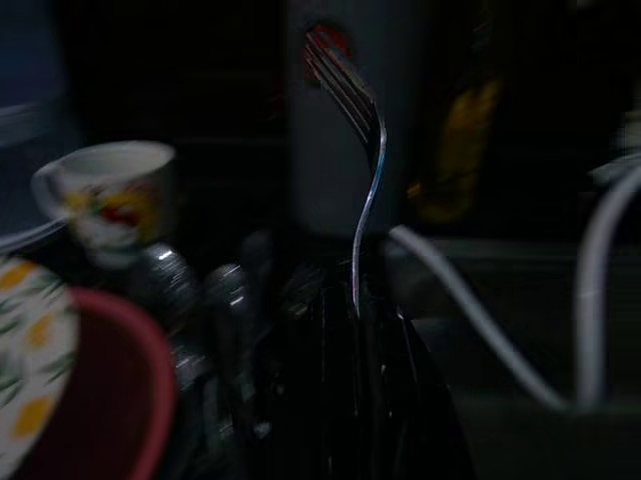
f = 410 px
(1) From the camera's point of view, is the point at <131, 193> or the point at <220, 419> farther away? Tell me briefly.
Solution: My answer is the point at <131, 193>.
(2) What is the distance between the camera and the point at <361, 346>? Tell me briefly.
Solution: Roughly 3.1 inches from the viewpoint.
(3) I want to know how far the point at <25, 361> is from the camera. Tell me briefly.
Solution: It's about 6.6 inches away.
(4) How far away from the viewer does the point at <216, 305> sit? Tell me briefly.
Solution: Maybe 10.6 inches.
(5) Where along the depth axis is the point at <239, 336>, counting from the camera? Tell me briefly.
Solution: It's roughly 9.6 inches from the lens.
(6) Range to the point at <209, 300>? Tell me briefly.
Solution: The depth is 10.8 inches.
